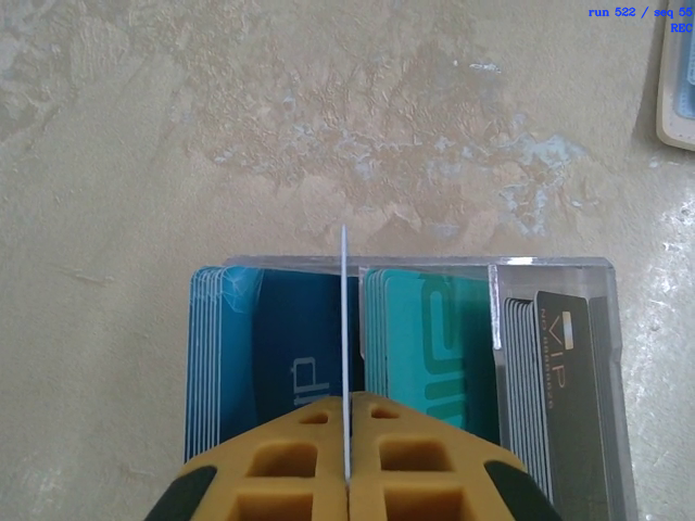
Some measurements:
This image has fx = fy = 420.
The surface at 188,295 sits 16.5 centimetres from the camera.
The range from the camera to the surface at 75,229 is 17.4 centimetres.
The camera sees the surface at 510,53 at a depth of 17.2 centimetres.
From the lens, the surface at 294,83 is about 17.7 centimetres away.
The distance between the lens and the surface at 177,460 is 15.6 centimetres.
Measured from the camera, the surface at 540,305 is 10.7 centimetres away.
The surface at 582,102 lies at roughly 16.6 centimetres from the camera.
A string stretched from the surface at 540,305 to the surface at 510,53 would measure 11.7 centimetres.
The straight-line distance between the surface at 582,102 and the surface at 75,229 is 21.2 centimetres.
